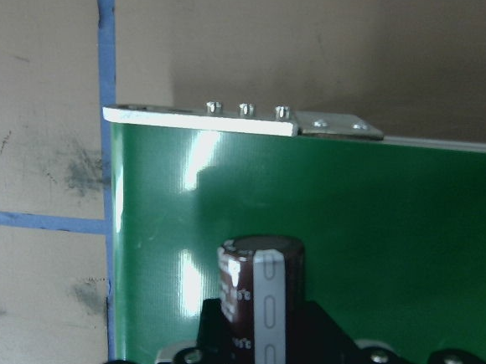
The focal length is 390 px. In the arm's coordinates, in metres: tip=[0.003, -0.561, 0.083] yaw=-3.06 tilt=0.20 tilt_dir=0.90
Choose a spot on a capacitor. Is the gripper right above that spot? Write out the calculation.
Capacitor: at (261, 266)
Going straight down, the gripper lands at: (270, 242)
Gap right in the picture ≈ 0.001 m
Gap up in the picture ≈ 0.039 m, after correcting for the viewing angle (in raw pixels, the point is below the landing spot)
Picture right, in the arm's axes = (cos(yaw), sin(yaw)) = (cos(-3.06), sin(-3.06)) = (-0.997, -0.082)
Picture up, in the arm's axes = (-sin(yaw), cos(yaw)) = (0.082, -0.997)
Move = gap right × picture right + gap up × picture up = 0.001 × (-0.997, -0.082) + 0.039 × (0.082, -0.997) = (0.002, -0.039) m
New position = tip + move = (0.003, -0.561) + (0.002, -0.039) = (0.005, -0.600) m
Distance to move = √(0.002² + (-0.039)²) = 0.039 m
Lined up (within 0.02 m)? 0.039 ≥ 0.02, so no
